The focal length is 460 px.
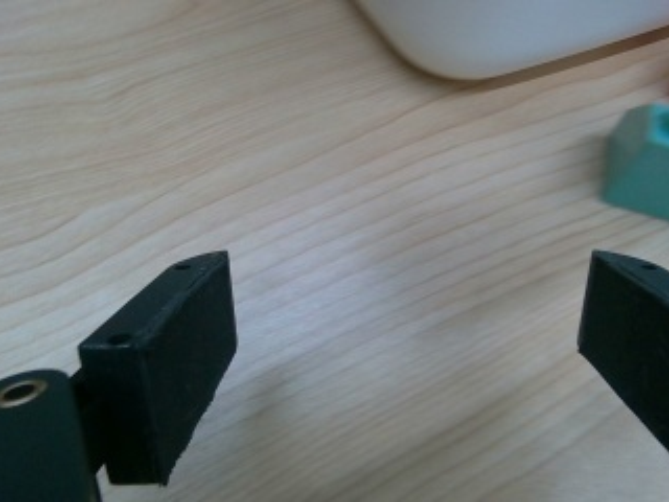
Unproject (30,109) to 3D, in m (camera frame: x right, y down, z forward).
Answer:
(-0.107, -0.050, 0.167)

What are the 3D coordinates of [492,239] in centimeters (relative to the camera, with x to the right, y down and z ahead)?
(4.9, -0.4, 13.7)

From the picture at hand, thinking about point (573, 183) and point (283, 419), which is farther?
point (573, 183)

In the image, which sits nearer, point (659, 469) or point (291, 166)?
point (659, 469)

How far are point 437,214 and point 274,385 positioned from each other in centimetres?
7.1

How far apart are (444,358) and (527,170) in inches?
2.91

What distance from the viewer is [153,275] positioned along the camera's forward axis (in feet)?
0.436

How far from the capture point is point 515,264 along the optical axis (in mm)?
132

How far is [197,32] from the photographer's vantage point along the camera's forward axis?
0.615 ft

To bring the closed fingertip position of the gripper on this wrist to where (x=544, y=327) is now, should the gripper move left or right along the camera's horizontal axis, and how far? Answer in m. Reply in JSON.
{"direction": "right", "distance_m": 0.041}

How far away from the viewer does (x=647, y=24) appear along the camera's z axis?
16.5 centimetres

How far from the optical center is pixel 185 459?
0.108 m

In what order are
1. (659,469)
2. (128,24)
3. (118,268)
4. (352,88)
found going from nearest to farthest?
(659,469) < (118,268) < (352,88) < (128,24)

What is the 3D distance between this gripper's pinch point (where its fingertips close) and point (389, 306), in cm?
1.6

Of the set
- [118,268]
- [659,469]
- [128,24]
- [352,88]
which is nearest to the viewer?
[659,469]

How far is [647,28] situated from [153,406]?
20.9 cm

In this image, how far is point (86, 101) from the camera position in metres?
0.168

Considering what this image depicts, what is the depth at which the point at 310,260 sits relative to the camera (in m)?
0.134

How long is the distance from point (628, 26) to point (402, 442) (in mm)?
168

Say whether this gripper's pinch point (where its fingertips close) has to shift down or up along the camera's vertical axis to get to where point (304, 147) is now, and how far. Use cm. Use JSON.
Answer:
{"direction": "up", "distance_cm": 4.3}

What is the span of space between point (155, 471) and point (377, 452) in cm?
5.9

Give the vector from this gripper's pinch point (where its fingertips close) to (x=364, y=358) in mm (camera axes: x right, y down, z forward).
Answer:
(-9, 21, 7)

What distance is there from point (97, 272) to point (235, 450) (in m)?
0.065

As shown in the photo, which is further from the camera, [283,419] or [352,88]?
[352,88]

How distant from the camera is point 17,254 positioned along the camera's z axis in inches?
5.40

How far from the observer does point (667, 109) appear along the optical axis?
12.2cm

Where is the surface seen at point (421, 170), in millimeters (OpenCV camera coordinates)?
(29, -27, 151)
